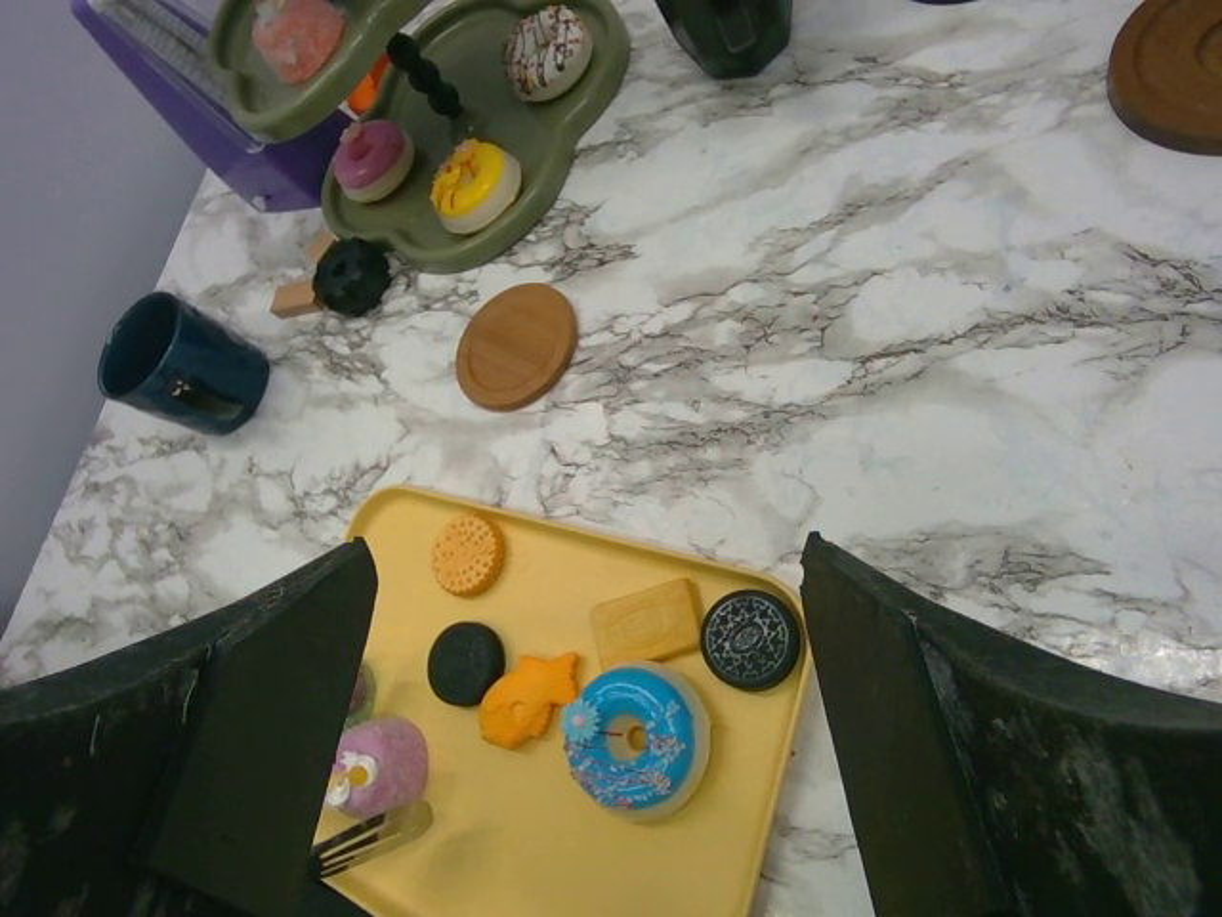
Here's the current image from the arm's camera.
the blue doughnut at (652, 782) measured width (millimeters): 65
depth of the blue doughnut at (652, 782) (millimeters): 323
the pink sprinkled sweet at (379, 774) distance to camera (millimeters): 389
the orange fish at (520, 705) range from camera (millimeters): 383
